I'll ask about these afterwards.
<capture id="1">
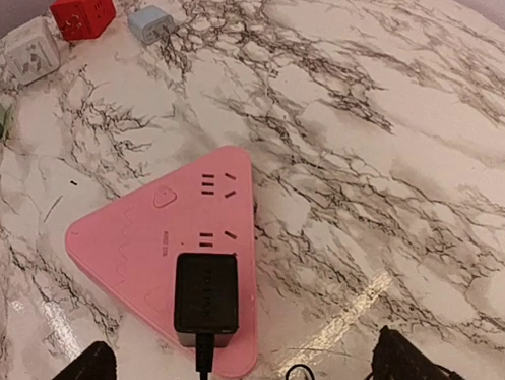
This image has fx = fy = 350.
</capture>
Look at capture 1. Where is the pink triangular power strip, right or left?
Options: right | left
left
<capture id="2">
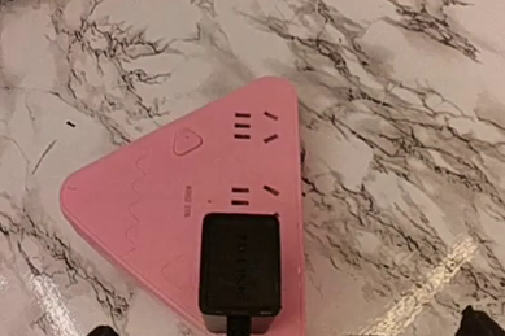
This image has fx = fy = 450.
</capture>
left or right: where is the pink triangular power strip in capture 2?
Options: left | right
left
